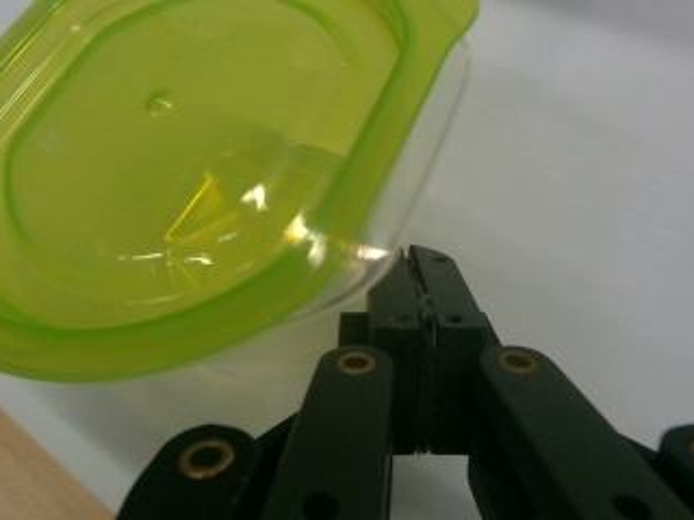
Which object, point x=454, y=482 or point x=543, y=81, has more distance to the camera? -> Point x=543, y=81, by depth.
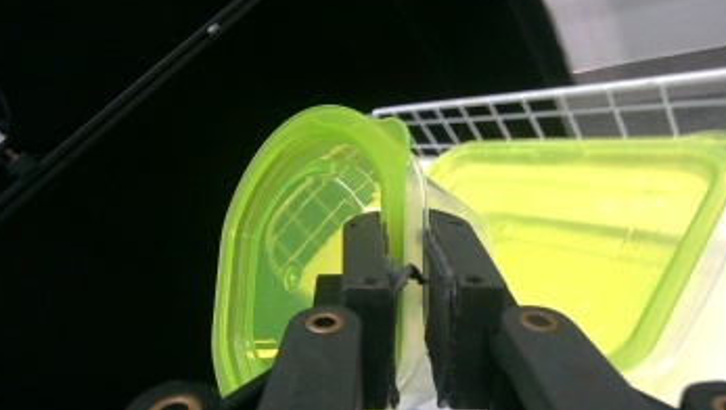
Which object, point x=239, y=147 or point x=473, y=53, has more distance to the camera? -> Point x=473, y=53, by depth.
